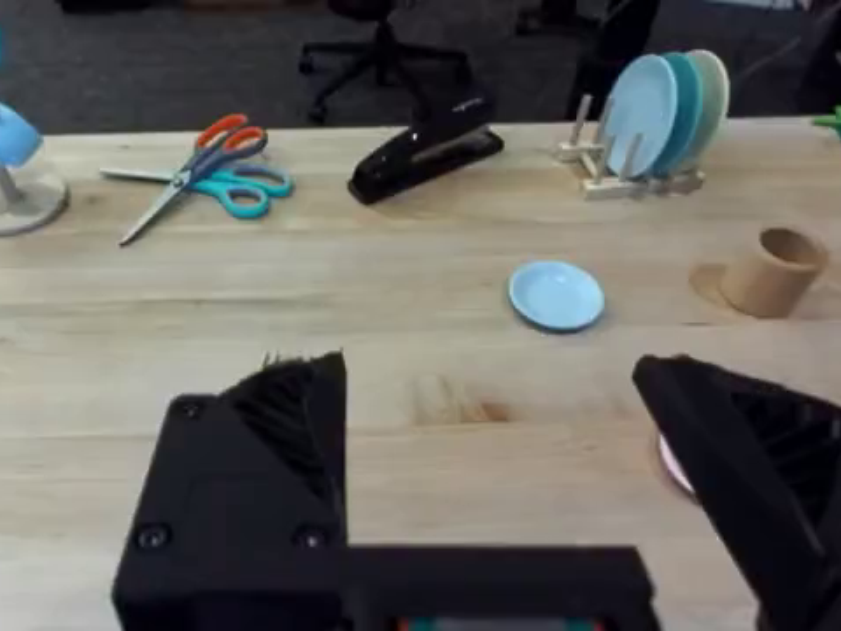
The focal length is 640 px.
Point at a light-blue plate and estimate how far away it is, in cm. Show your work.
Pixel: (556, 297)
Edge pixels: (510, 297), (603, 297)
Apparent span = 603 - 510 = 93 px
Real span ≈ 7.8 cm
Depth = focal length × real span / apparent span = 640 × 7.8 / 93 = 53.7 cm
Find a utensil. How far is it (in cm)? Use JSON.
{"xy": [230, 141], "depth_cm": 66.8}
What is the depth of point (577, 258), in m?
0.589
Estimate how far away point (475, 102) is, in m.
0.659
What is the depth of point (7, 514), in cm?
43.2
